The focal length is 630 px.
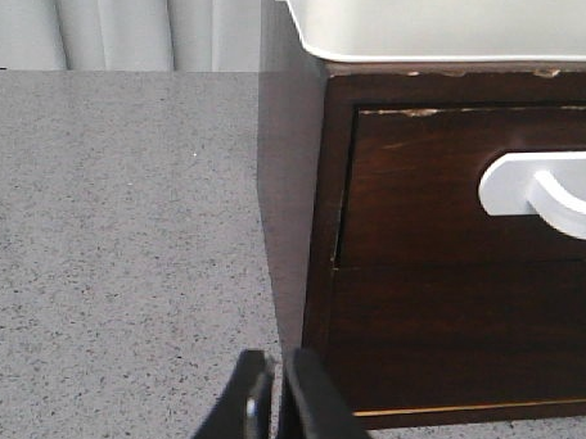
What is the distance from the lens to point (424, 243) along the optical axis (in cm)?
28.3

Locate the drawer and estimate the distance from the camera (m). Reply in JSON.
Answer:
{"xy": [433, 184], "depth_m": 0.266}

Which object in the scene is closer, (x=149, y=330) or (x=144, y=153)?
(x=149, y=330)

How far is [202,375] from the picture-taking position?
0.380 metres

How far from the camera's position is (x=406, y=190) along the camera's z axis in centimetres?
26.6

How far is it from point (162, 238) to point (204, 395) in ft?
0.510

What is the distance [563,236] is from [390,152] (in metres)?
0.098

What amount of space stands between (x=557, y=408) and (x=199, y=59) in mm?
552

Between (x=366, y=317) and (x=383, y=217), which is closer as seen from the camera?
(x=383, y=217)

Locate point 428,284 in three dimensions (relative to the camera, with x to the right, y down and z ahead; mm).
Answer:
(63, 30, 297)

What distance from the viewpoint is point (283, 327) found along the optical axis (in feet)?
1.246

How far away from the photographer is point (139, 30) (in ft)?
2.329

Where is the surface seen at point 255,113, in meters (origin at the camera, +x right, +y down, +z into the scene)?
(-0.040, -0.113, 0.672)

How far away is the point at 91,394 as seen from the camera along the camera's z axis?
1.194 ft

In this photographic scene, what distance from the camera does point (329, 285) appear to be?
28.8 cm

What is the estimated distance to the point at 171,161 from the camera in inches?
22.86

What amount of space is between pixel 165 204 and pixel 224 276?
4.09 inches

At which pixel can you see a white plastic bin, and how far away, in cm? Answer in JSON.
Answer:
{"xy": [447, 10], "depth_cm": 23.2}

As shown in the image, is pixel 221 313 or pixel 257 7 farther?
pixel 257 7
